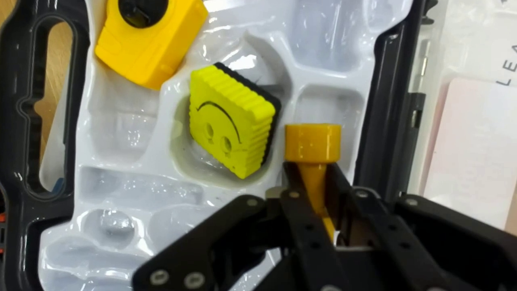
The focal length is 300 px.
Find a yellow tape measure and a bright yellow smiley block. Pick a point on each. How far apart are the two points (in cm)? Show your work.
Yellow tape measure: pixel (149, 44), depth ≈ 16.3 cm
Bright yellow smiley block: pixel (230, 121), depth ≈ 15.3 cm
Difference across the image ≈ 6.2 cm
Depth difference = 16.3 - 15.3 = 1.0 cm
Distance = √(difference across the image² + depth difference²) = √(6.2² + 1.0²) = 6.3 cm
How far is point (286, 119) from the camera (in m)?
0.168
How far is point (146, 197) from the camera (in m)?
0.180
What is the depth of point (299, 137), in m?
0.157
